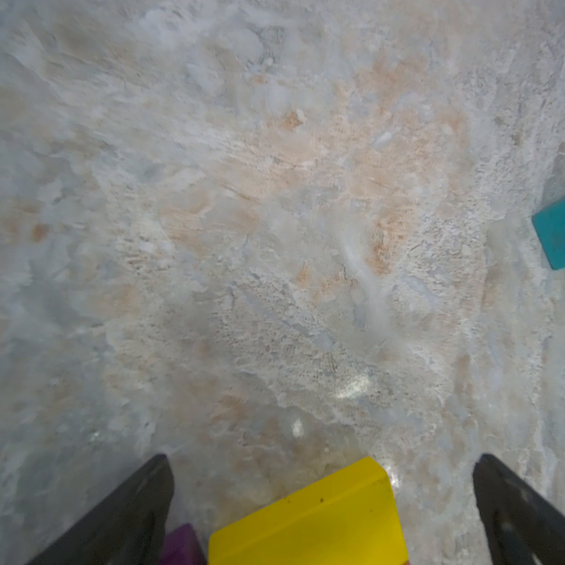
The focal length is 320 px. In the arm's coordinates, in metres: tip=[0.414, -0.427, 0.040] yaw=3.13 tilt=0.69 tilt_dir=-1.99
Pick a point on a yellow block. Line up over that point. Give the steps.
Yellow block: at (333, 524)
Going straight down, the gripper lands at: (306, 443)
Gap right in the picture: about 0.005 m
Gap up in the picture: about -0.020 m
Picture right, in the arm's axes = (cos(yaw), sin(yaw)) = (cos(3.13), sin(3.13)) = (-1.000, 0.012)
Picture up, in the arm's axes = (-sin(yaw), cos(yaw)) = (-0.012, -1.000)
Move = gap right * picture right + gap up * picture up = 0.005 * (-1.000, 0.012) + (-0.020) * (-0.012, -1.000) = (-0.005, 0.020) m
Target = tip + move = (0.414, -0.427) + (-0.005, 0.020) = (0.409, -0.407) m
Length of the move = sqrt((-0.005)^2 + 0.020^2) = 0.021 m
Lined up before the move (within 0.02 m)? 0.021 >= 0.02, so no
